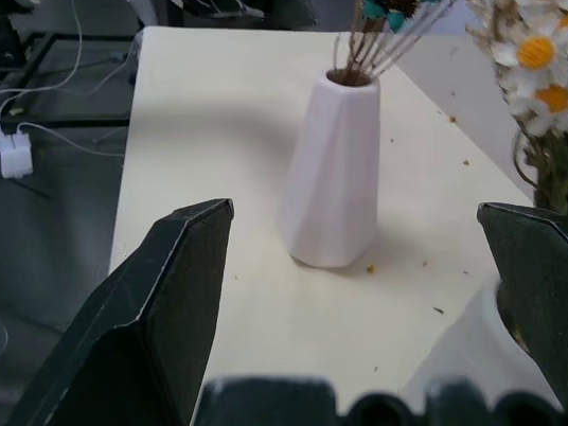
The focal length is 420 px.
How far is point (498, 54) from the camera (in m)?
0.12
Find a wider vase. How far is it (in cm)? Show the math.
Position in the image: (327, 213)
Opposite edges: (291, 169), (378, 173)
Size in pixels = √((378 − 291)² + (173 − 169)²) = 87 px
True size ≈ 6.3 cm
Depth = focal length × true size ÷ size in pixels = 420 × 6.3 ÷ 87 = 30.4 cm
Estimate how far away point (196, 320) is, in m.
0.07
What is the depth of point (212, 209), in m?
0.09
